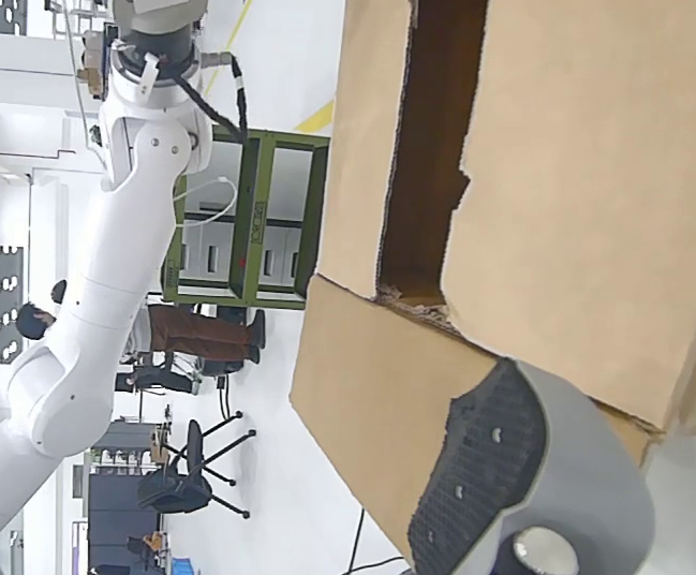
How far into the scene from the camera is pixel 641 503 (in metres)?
0.083

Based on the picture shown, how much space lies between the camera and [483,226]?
0.239 meters

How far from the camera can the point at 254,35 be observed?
12.961ft

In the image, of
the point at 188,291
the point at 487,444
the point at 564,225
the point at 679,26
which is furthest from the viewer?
the point at 188,291

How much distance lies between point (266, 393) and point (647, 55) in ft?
10.125

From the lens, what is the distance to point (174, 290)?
2054 mm

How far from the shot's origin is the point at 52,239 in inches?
228.83

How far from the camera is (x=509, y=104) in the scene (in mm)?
230

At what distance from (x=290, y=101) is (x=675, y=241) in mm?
3161

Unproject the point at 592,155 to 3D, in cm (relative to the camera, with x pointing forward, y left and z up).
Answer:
(19.9, -7.9, 4.3)

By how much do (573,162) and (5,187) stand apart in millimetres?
7072

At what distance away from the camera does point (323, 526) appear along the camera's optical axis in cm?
221.5

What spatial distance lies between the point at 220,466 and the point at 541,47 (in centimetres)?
404.4

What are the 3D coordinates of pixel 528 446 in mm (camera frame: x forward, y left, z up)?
(86, -27, -25)

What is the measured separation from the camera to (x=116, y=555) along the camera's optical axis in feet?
13.940

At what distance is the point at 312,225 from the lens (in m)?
2.256

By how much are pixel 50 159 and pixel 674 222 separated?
6.910 metres

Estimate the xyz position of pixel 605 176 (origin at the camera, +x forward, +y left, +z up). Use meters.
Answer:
(0.195, -0.082, 0.035)

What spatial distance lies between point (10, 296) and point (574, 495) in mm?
6975

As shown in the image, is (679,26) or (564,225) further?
(564,225)

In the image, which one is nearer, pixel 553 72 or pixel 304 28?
pixel 553 72

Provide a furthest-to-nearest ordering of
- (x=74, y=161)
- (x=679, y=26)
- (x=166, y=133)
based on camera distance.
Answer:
(x=74, y=161) → (x=166, y=133) → (x=679, y=26)

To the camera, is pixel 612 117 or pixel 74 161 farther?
pixel 74 161
